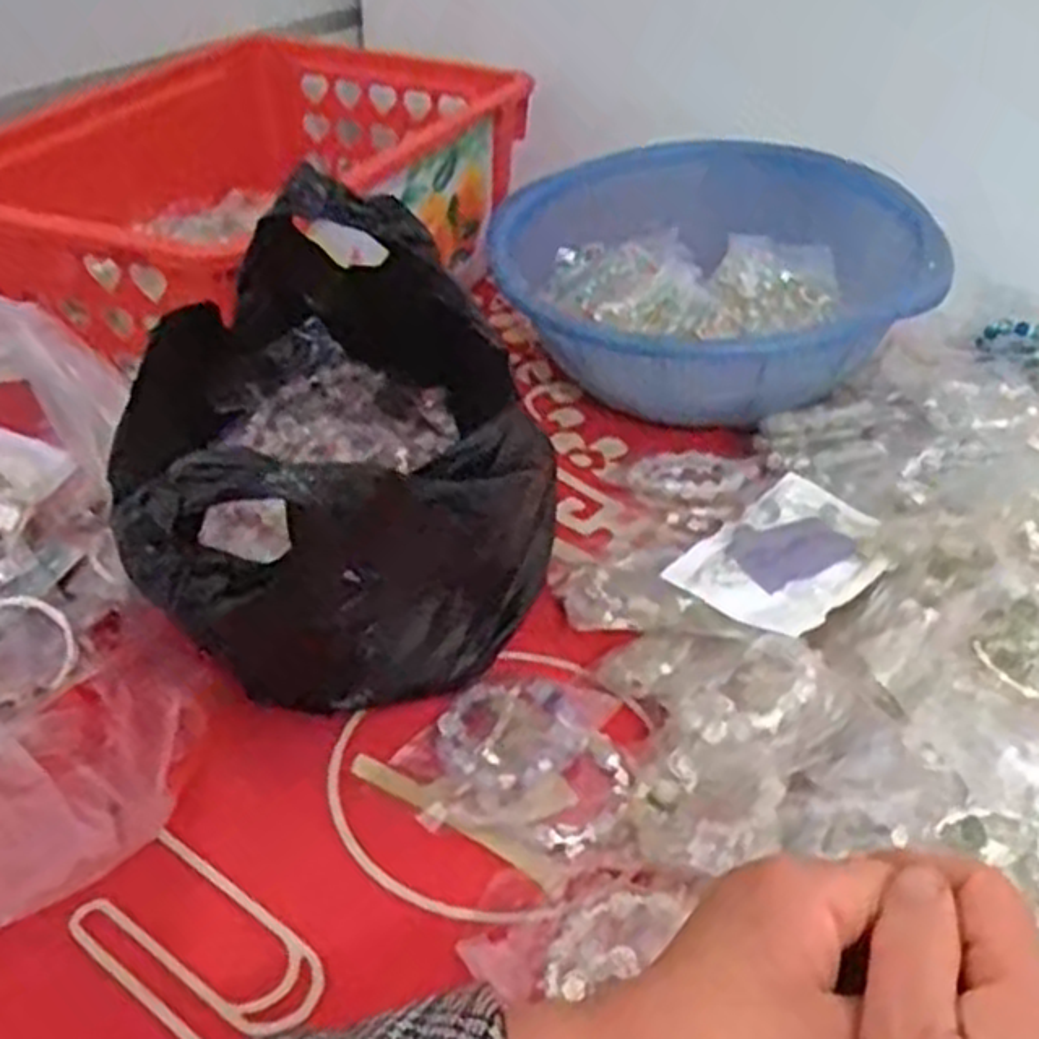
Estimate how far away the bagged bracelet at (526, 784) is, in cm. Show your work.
Opposite edges: (394, 765), (629, 766)
Real size ≈ 9.7 cm
Size in pixels = √((629 − 394)² + (766 − 765)²) = 235 px
Focal length ≈ 1100 px
Distance = focal length × real size ÷ size in pixels = 1100 × 9.7 ÷ 235 = 45.4 cm
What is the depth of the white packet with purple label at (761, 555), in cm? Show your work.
Opposite edges: (661, 577), (888, 562)
Real size ≈ 10.5 cm
Size in pixels = √((888 − 661)² + (577 − 562)²) = 227 px
Distance = focal length × real size ÷ size in pixels = 1100 × 10.5 ÷ 227 = 50.9 cm
